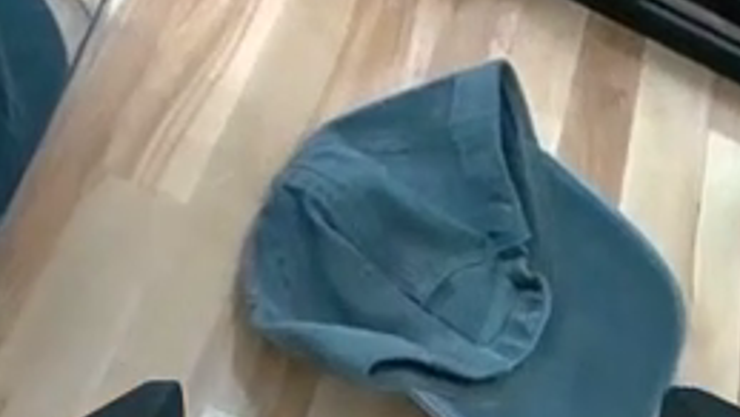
* **the surface at (635, 335) distance from the surface at (607, 269) (centimetres):** 3.7
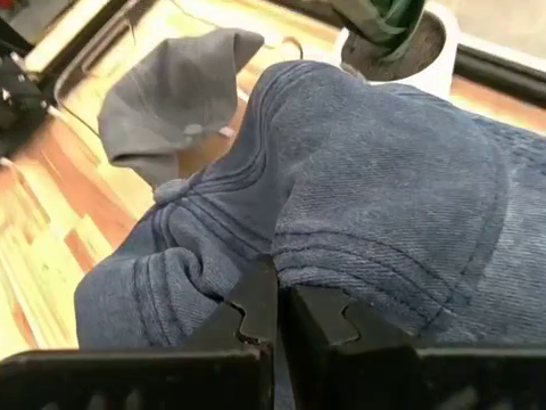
* **the surface at (390, 19) distance from the surface at (488, 278) (centimetres):** 21.2
